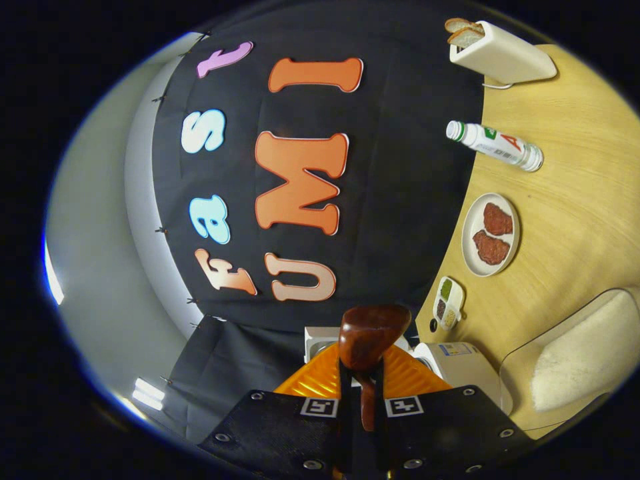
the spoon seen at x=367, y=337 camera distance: 0.083 m.
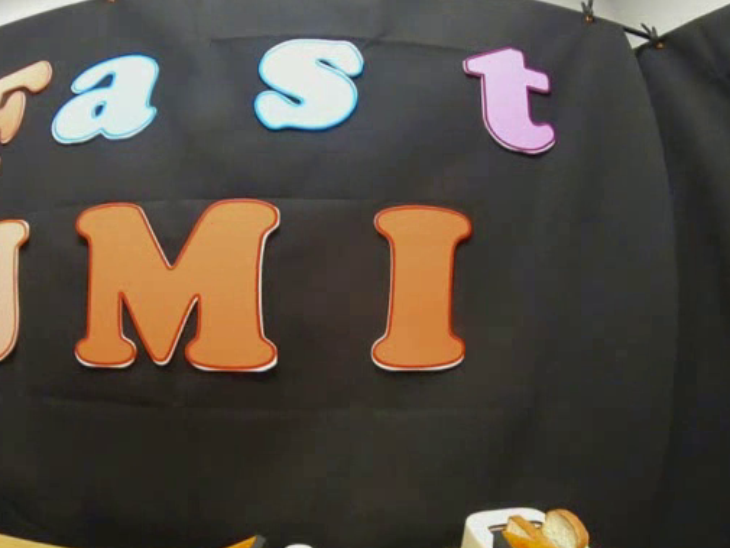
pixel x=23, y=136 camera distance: 0.729 m.
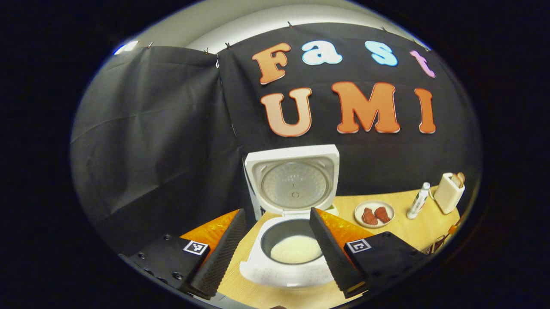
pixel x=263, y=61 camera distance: 0.685 m.
